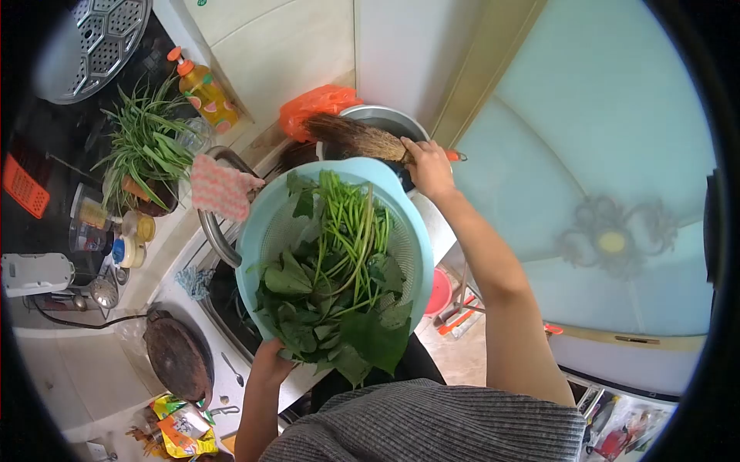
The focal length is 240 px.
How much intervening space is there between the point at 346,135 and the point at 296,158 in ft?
0.717

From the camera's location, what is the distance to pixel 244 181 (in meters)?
0.329

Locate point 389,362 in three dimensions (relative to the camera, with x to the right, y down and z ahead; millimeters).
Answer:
(41, 190, 297)

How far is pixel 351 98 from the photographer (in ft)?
1.861

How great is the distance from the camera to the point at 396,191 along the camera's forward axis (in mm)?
308

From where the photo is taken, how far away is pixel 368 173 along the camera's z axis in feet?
1.029

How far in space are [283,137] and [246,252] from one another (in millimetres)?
407

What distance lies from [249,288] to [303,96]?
46.1 centimetres

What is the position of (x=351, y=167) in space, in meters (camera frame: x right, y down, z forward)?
(-0.013, -0.084, 0.318)

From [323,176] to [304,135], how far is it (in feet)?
0.873

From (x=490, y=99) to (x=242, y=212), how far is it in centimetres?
47.0

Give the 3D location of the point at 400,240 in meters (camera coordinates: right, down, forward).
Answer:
(0.063, 0.018, 0.380)

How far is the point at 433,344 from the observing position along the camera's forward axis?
4.021 ft

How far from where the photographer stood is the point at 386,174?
309mm

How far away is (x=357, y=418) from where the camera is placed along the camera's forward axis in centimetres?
20.3

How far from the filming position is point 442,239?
64.0cm

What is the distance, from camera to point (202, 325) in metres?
0.578

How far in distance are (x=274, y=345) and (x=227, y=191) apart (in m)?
0.242
